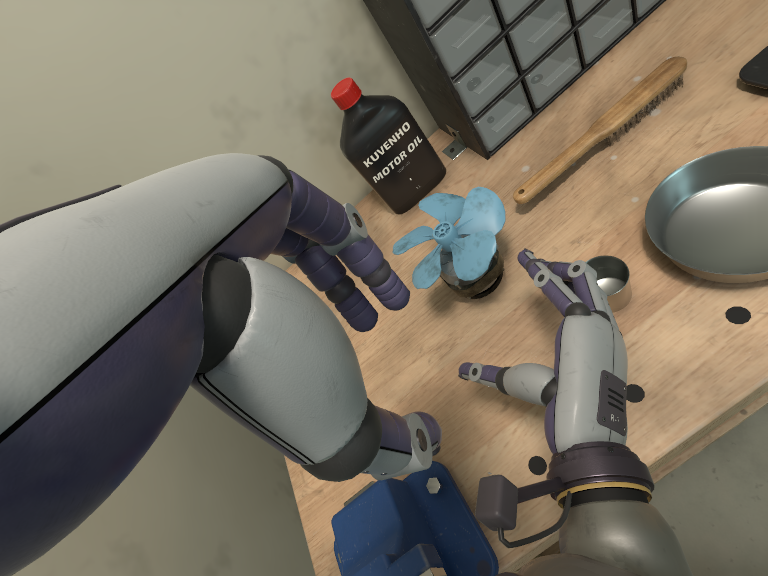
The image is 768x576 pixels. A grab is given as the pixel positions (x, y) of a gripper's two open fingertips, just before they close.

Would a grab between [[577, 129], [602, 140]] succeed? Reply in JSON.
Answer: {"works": false, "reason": "finger_hits_object"}

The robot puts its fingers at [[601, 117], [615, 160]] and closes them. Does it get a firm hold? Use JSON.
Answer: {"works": true}

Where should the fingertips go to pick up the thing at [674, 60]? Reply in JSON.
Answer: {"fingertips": [[583, 131], [625, 152]]}

